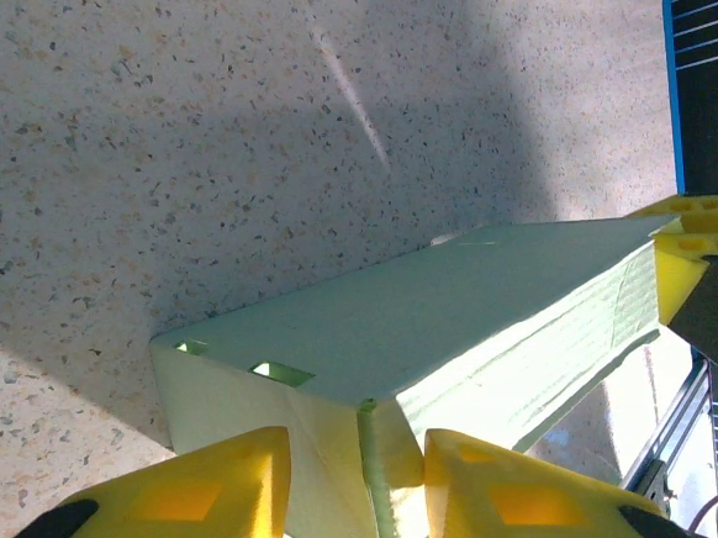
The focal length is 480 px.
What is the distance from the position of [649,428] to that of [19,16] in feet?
1.88

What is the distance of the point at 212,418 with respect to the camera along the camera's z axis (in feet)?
0.42

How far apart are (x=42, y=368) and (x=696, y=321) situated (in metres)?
0.25

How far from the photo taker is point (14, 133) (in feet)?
0.42

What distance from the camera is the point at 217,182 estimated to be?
0.17 metres

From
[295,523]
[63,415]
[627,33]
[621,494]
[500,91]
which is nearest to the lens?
[621,494]

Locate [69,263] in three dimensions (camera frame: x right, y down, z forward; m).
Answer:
(-0.085, -0.002, 0.138)

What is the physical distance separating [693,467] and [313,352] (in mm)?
669

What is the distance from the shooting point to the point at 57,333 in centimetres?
13.6

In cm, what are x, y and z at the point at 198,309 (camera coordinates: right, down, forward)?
(-5.6, 1.4, 16.4)

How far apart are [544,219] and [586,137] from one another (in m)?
0.10

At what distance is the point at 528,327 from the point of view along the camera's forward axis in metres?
0.12

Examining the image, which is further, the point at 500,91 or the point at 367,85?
the point at 500,91

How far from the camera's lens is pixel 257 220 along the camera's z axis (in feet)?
0.59

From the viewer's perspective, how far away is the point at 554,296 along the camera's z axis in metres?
0.13

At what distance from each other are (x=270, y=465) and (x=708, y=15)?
688 millimetres

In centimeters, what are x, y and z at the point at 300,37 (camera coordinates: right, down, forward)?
(-2.4, -9.4, 19.5)

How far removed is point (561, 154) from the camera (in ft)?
1.16

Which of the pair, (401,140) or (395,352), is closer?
(395,352)

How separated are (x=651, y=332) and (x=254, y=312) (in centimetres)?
14.1

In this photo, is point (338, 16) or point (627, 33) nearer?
point (338, 16)

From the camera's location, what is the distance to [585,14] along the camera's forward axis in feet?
1.25

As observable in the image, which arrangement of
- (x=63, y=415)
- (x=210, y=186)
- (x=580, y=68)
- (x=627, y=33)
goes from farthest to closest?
(x=627, y=33) → (x=580, y=68) → (x=210, y=186) → (x=63, y=415)
